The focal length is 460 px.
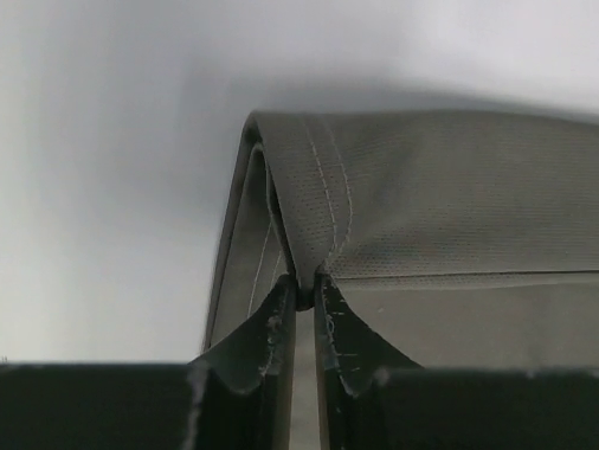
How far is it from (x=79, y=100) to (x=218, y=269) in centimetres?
7.4

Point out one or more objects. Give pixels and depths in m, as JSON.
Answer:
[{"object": "hem", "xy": [316, 197], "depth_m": 0.136}]

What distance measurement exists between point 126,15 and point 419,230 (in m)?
0.112

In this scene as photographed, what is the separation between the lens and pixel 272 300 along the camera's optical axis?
11.9 cm

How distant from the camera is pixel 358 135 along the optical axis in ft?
0.479

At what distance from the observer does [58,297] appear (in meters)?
0.174

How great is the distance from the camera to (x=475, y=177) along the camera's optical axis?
0.155 metres

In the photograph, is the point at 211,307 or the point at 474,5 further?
the point at 211,307

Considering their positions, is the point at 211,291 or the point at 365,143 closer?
the point at 365,143

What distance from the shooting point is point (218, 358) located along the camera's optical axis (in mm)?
82

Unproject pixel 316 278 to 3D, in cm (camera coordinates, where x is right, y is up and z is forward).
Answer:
(0.5, -1.6, 13.9)

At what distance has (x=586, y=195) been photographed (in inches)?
6.54

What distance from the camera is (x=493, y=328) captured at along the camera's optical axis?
0.622ft

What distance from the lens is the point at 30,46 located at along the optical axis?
13.9 centimetres

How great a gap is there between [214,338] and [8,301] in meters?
0.078

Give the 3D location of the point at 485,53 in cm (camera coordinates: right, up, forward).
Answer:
(6.2, 5.7, 15.2)

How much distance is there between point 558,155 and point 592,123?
0.018 m
